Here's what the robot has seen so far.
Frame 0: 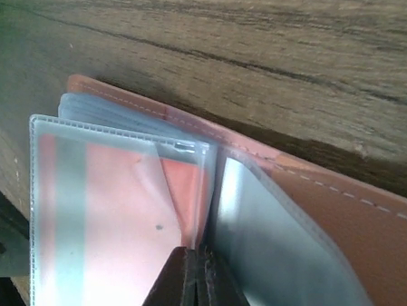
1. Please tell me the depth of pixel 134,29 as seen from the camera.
around 4.6 in
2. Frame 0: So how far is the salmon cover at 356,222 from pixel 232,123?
around 1.5 in
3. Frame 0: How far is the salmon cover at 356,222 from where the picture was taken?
around 2.8 in
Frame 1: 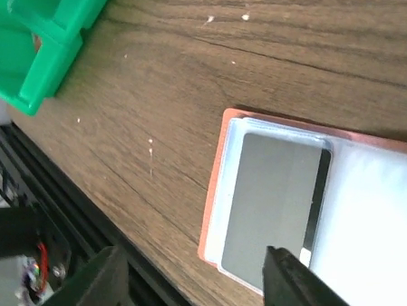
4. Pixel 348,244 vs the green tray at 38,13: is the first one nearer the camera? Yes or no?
yes
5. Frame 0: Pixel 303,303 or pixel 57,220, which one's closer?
pixel 303,303
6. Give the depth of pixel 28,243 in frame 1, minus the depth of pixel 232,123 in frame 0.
12.7 in
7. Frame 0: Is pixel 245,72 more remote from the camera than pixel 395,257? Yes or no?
yes
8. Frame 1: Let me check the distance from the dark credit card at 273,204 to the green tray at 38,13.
around 11.5 in
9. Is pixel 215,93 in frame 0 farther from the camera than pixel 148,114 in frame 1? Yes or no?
no
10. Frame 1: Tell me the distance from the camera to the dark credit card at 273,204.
around 7.8 in
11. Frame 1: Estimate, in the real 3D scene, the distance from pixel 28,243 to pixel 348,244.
around 14.7 in
